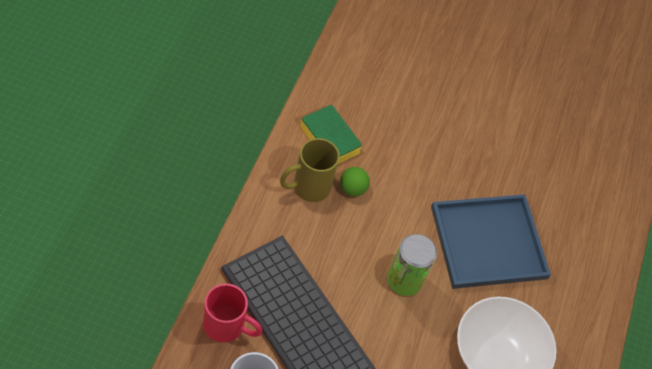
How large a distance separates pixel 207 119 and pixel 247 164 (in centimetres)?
19.8

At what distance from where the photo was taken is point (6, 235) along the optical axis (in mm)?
2779

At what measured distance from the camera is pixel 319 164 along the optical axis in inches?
75.41

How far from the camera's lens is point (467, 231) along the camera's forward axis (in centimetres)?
191.2

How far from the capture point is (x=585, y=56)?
2195 mm

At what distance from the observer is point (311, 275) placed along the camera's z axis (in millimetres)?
1819

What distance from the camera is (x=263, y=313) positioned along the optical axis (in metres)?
1.748

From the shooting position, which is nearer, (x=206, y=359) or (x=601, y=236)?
(x=206, y=359)

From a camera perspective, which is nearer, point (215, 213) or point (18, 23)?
point (215, 213)

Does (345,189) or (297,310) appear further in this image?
(345,189)

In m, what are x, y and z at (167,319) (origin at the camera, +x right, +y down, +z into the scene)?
(-0.429, 0.364, 2.714)

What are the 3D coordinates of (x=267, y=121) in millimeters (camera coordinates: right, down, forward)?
(-179, -194, 3105)

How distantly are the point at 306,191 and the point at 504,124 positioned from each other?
46.6 cm

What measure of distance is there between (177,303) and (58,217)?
0.428m

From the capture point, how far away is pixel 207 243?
9.362 ft

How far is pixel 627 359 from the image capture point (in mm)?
2844

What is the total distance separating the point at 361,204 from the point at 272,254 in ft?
0.693
